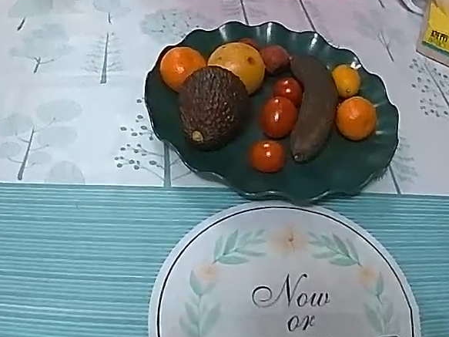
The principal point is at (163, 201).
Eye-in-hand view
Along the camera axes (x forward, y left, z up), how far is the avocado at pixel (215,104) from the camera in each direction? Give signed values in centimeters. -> (37.4, -4.1, 8.4)
